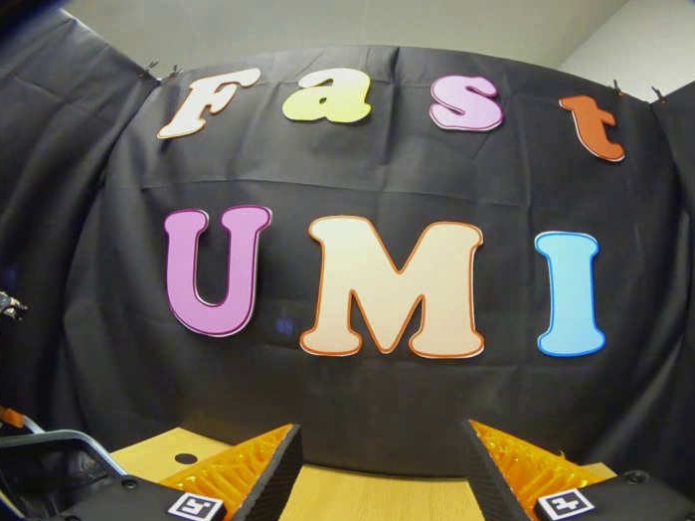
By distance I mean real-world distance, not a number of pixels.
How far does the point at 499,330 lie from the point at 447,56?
0.961m

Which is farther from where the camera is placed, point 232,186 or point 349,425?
point 232,186

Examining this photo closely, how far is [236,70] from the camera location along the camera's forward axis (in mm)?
873

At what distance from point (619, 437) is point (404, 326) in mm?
750

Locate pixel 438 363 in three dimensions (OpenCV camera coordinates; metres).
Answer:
(0.188, 0.242, 0.610)

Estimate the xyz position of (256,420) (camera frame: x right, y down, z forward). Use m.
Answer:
(-0.219, 0.403, 0.621)

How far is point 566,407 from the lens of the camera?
538mm

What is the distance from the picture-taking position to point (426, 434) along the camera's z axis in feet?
1.895

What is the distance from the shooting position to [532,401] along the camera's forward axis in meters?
0.557

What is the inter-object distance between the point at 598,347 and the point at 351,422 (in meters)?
0.613

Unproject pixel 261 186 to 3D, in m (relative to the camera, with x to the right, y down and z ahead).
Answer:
(-0.204, -0.200, 0.720)

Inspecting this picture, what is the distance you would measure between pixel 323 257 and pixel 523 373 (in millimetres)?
524

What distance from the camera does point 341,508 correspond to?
0.437 metres

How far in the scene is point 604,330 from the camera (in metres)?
0.561

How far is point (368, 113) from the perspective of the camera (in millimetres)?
763

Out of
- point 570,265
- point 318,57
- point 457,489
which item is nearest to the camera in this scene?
point 457,489

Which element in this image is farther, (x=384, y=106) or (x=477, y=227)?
(x=384, y=106)

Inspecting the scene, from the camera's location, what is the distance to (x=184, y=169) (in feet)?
2.509

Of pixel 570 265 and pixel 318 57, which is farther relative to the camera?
pixel 318 57

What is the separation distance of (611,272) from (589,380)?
30.7 cm

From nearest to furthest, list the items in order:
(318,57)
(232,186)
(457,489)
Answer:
(457,489), (232,186), (318,57)

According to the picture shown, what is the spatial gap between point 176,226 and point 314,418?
606 mm

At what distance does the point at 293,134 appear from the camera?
2.498 feet
